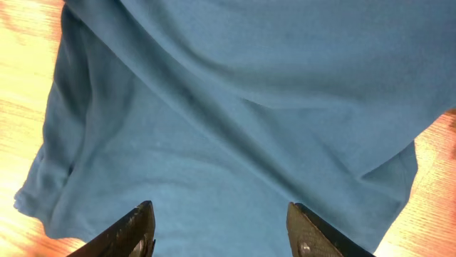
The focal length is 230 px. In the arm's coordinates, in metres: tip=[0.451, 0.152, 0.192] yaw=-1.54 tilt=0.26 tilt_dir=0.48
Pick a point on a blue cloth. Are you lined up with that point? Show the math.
Blue cloth: at (236, 107)
Spot straight below the gripper: (245, 125)
Error right in the image ≈ -0.011 m
Error up in the image ≈ 0.022 m
Image right, in the arm's axes = (cos(yaw), sin(yaw)) = (cos(-1.54), sin(-1.54)) = (0.031, -1.000)
Image up, in the arm's axes = (-sin(yaw), cos(yaw)) = (1.000, 0.031)
Move = error right × image right + error up × image up = -0.011 × (0.031, -1.000) + 0.022 × (1.000, 0.031) = (0.022, 0.012) m
New position = tip + move = (0.451, 0.152) + (0.022, 0.012) = (0.473, 0.164) m
Distance to move = √(0.022² + 0.012²) = 0.025 m
Lined up (within 0.02 m)? 0.025 ≥ 0.02, so no
